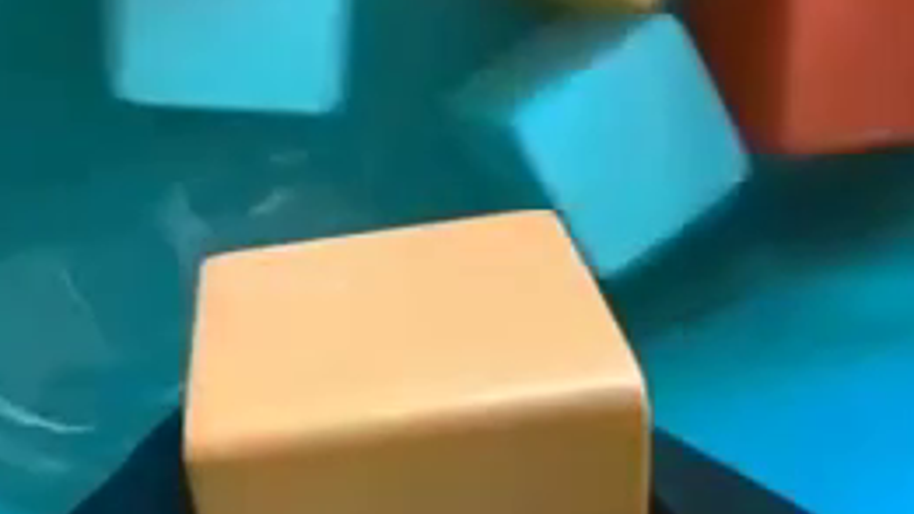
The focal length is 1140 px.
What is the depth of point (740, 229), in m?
0.20
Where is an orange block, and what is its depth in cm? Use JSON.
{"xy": [824, 22], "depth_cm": 17.4}
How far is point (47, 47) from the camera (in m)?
0.17
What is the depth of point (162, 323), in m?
0.19
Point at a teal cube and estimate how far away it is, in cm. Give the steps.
Position in the image: (597, 110)
Edges: (547, 31), (678, 234)
Apparent span = sqrt((678 - 547)^2 + (234 - 31)^2) = 242 px
True span: about 3.7 cm
Distance from the camera = focal length * true span / apparent span = 1140 * 3.7 / 242 = 17.4 cm
